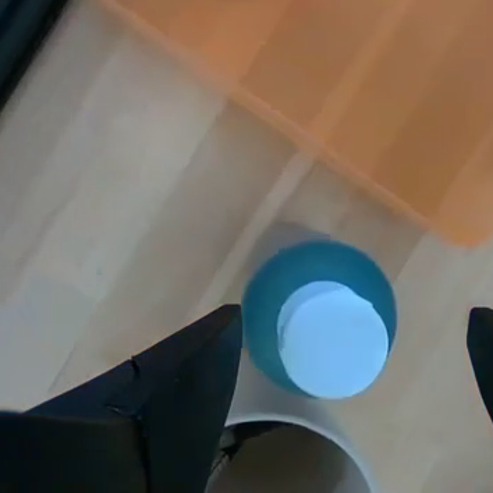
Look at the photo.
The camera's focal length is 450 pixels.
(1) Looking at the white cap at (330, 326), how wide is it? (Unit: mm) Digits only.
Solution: 27
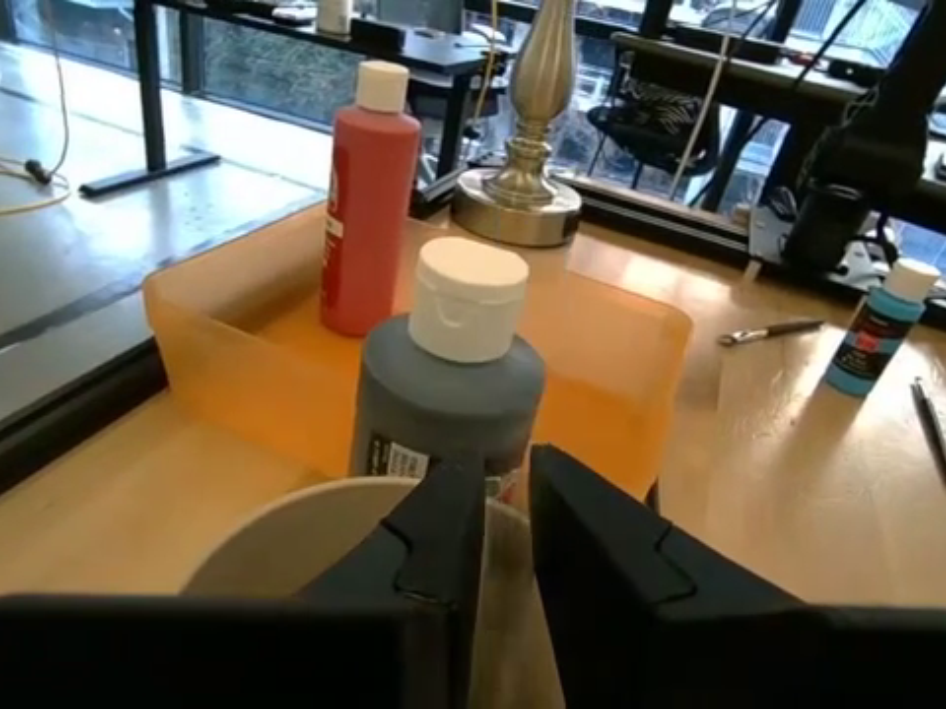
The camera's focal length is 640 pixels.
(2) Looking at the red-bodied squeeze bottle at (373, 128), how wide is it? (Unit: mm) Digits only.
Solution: 48
